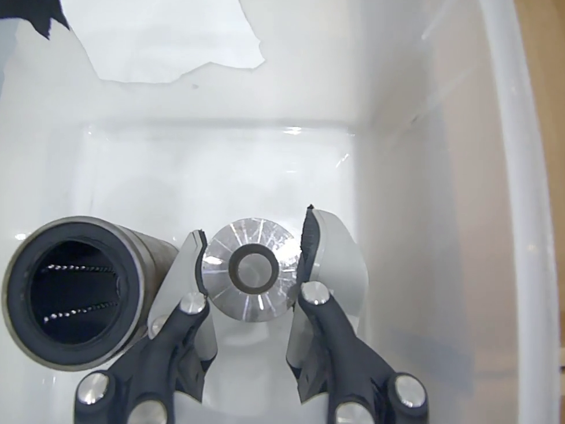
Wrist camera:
Tell me how wide the disc at (250, 278) is. In centimetres, please. Leave out the unit.
3.8
Compute the depth of the bearing at (69, 299) in camera coordinates. In centimetres, please. Leave out the unit.
10.5
Which is more close to camera, the bin at (516, 180) or the disc at (250, 278)?
bin
